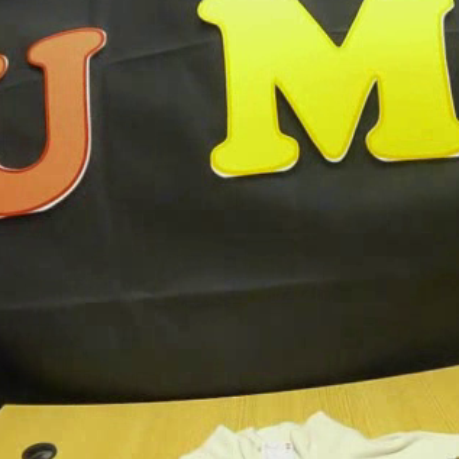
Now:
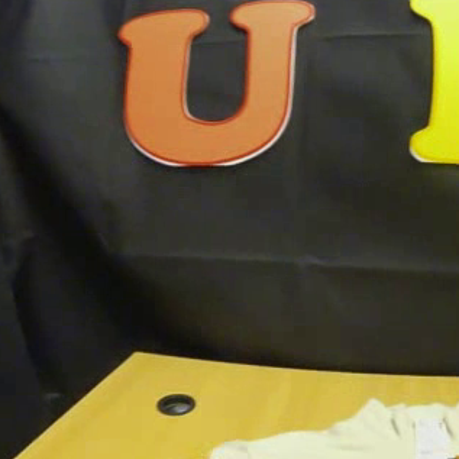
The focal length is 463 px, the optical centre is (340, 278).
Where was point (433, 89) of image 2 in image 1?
[227, 97]
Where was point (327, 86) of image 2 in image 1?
[126, 111]
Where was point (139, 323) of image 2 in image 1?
[2, 377]
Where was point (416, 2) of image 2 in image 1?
[203, 8]
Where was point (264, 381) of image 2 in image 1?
[120, 420]
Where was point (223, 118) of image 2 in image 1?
[30, 162]
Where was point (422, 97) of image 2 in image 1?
[217, 108]
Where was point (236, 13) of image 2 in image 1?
[32, 51]
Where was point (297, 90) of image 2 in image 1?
[96, 121]
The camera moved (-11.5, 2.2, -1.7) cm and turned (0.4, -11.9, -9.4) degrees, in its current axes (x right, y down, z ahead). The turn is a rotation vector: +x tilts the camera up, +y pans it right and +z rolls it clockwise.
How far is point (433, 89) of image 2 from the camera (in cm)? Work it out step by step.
Same point in image 1: (227, 97)
Lens distortion: too large to triangulate
Estimated depth ~ 59.6 cm
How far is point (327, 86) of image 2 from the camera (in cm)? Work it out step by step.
Same point in image 1: (126, 111)
Lens distortion: too large to triangulate
Estimated depth ~ 60.9 cm
